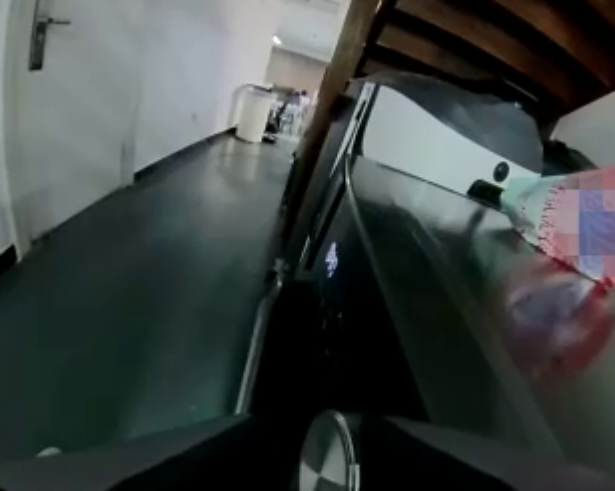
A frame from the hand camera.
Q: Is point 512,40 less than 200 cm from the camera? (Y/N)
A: Y.
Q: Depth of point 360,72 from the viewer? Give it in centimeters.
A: 174.7 cm.
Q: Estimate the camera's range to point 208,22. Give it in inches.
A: 96.0 in.
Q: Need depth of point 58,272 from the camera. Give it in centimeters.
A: 113.7 cm.
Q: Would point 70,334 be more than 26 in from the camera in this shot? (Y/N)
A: Y.
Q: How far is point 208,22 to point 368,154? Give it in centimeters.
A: 268.6 cm.
